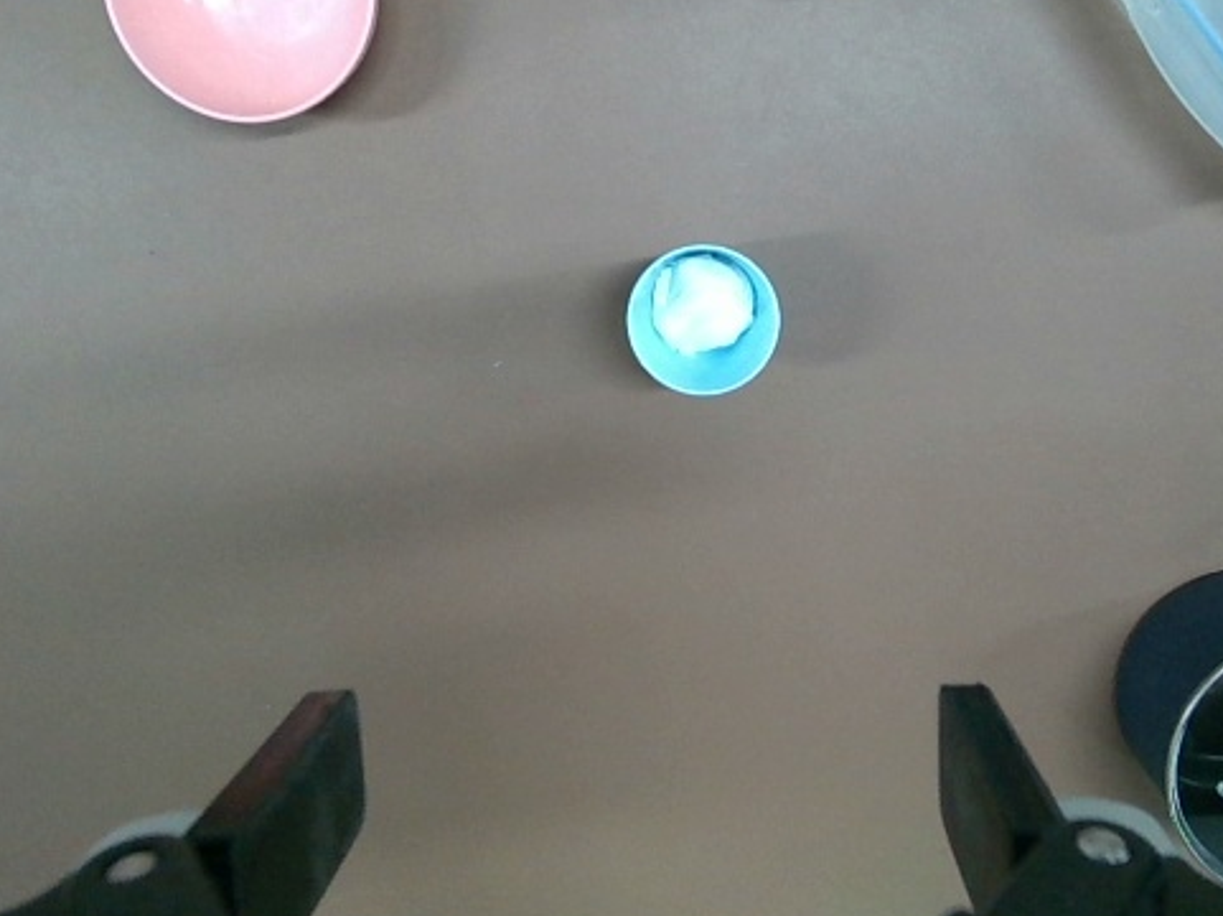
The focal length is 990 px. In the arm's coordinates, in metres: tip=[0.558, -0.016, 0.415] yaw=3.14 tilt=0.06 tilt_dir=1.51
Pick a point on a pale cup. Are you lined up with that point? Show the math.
Pale cup: pixel (705, 321)
Going straight down, the gripper lands at: (694, 322)
Offset right in the image ≈ 0.007 m
Offset up in the image ≈ 0.000 m
Image right, in the arm's axes = (cos(yaw), sin(yaw)) = (cos(3.14), sin(3.14)) = (-1.000, 0.002)
Image up, in the arm's axes = (-sin(yaw), cos(yaw)) = (-0.002, -1.000)
Move = offset right * image right + offset up * image up = 0.007 * (-1.000, 0.002) + 0.000 * (-0.002, -1.000) = (-0.007, 0.000) m
Goal = tip + move = (0.558, -0.016) + (-0.007, 0.000) = (0.551, -0.016) m
Length of the move = sqrt((-0.007)^2 + 0.000^2) = 0.007 m
Lined up (within 0.02 m)? 0.007 < 0.02, so yes
